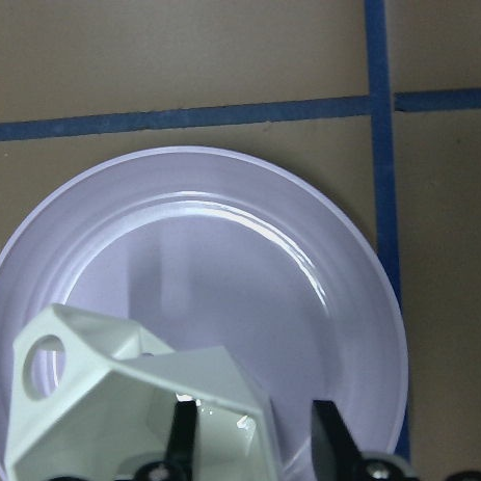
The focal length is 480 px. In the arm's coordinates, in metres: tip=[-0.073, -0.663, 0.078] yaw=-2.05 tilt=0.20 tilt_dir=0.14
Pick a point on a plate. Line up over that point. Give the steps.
Plate: at (207, 244)
Going straight down, the gripper lands at: (260, 420)
Offset right in the image ≈ -0.027 m
Offset up in the image ≈ 0.066 m
Image right, in the arm's axes = (cos(yaw), sin(yaw)) = (cos(-2.05), sin(-2.05)) = (-0.461, -0.887)
Image up, in the arm's axes = (-sin(yaw), cos(yaw)) = (0.887, -0.461)
Move = offset right * image right + offset up * image up = -0.027 * (-0.461, -0.887) + 0.066 * (0.887, -0.461) = (0.071, -0.006) m
Goal = tip + move = (-0.073, -0.663) + (0.071, -0.006) = (-0.002, -0.669) m
Length of the move = sqrt(0.071^2 + (-0.006)^2) = 0.071 m
Lined up to begin with (within 0.02 m)? 0.071 >= 0.02, so no
